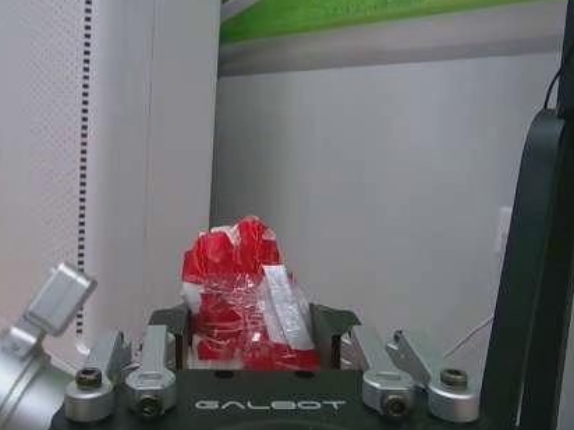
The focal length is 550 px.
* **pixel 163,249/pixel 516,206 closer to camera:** pixel 516,206
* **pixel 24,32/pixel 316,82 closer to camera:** pixel 24,32
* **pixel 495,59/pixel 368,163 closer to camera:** pixel 495,59
